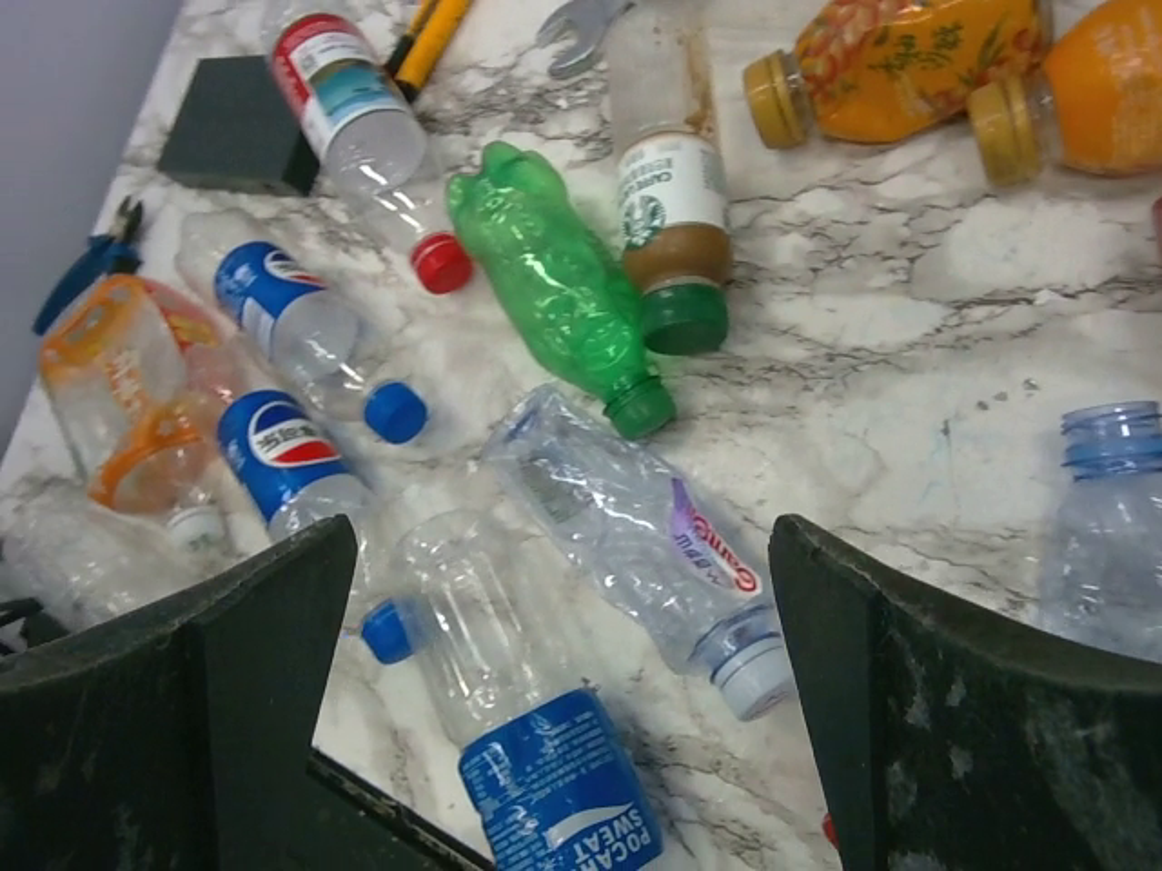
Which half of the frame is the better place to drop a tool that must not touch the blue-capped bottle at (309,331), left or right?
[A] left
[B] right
B

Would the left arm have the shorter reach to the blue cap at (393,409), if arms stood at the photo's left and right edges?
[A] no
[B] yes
B

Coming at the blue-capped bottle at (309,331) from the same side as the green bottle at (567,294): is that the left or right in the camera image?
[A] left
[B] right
B

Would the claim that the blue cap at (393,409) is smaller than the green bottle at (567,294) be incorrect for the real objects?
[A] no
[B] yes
A

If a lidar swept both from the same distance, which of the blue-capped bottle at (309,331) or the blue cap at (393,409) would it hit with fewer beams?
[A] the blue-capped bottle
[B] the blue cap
B

